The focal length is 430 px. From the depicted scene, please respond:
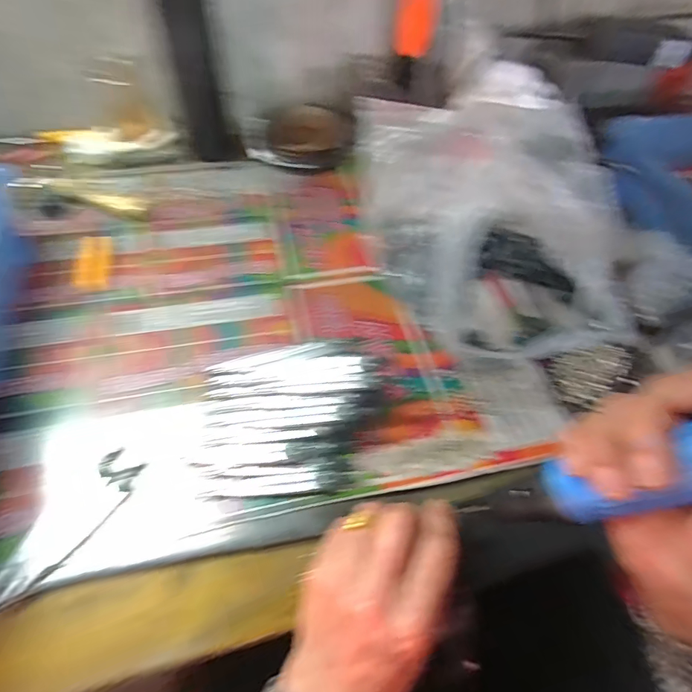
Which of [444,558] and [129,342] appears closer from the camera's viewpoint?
[444,558]

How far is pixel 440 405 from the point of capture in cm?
36.2

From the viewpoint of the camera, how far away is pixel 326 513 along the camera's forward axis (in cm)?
30.7

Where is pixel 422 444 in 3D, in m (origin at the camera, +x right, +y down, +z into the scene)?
(0.061, 0.079, 0.340)

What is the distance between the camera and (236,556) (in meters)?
0.286

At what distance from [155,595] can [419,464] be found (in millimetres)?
199

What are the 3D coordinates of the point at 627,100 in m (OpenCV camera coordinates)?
(0.421, -0.368, 0.636)

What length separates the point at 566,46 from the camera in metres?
0.610

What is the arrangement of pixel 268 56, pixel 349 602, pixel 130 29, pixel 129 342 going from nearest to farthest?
pixel 349 602
pixel 129 342
pixel 130 29
pixel 268 56

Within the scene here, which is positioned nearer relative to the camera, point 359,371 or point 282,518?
point 282,518

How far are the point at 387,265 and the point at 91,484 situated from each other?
0.324 m

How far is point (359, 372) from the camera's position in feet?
1.138

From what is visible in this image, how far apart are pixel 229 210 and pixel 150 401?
0.861 ft

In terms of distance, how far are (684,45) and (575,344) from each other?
0.488 meters

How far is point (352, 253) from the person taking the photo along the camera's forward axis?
469mm

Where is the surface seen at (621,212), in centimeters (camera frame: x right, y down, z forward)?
(28.1, -13.6, 43.3)

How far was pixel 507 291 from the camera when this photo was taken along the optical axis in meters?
0.453

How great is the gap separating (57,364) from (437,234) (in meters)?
0.364

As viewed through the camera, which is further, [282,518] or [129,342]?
[129,342]

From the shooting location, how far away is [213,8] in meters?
0.470

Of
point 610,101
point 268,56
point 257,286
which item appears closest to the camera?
point 257,286

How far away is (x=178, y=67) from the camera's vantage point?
1.621ft

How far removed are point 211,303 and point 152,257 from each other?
9.0cm
